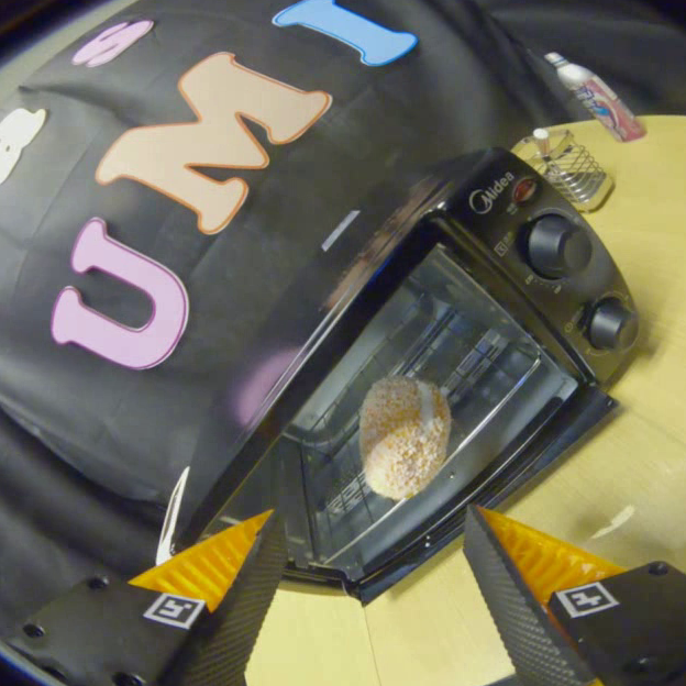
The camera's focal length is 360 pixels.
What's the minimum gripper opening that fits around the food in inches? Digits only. 2.0
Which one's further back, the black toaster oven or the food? food
